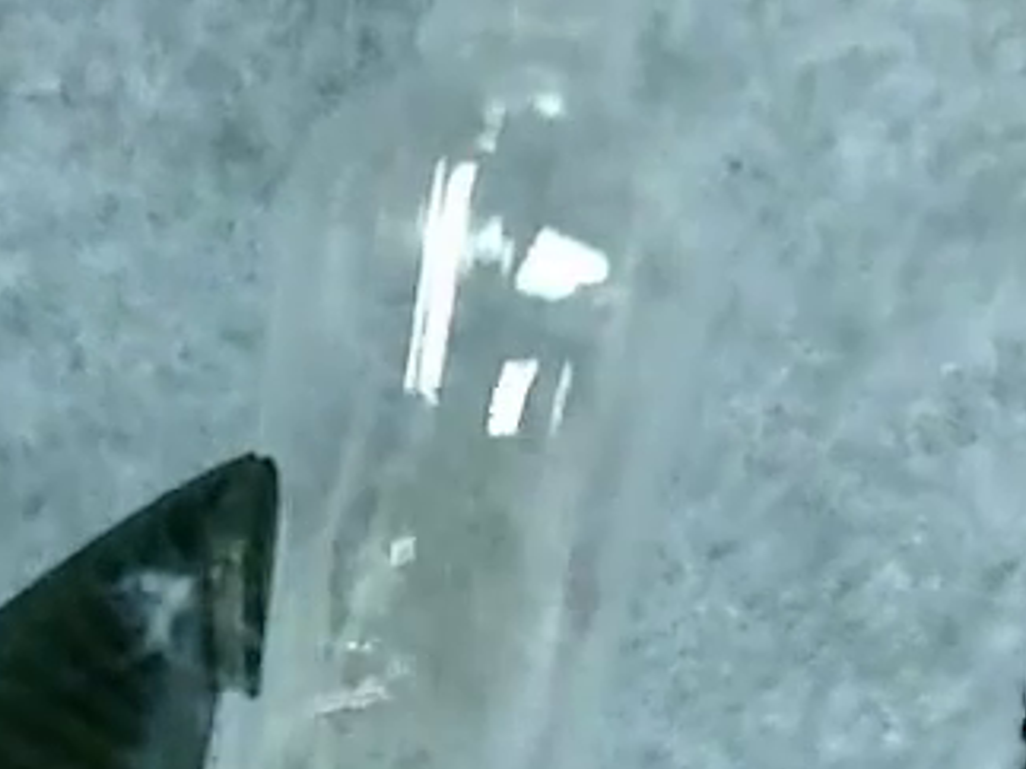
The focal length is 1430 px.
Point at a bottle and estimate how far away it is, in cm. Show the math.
Pixel: (474, 370)
Edges: (261, 422), (663, 463)
Span in pixels = √((663 - 261)² + (463 - 422)²) = 404 px
Physical span ≈ 4.8 cm
Depth = focal length × physical span / span in pixels = 1430 × 4.8 / 404 = 17.0 cm
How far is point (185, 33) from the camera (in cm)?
14.9
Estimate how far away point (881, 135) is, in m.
0.149
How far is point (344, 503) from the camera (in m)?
0.174
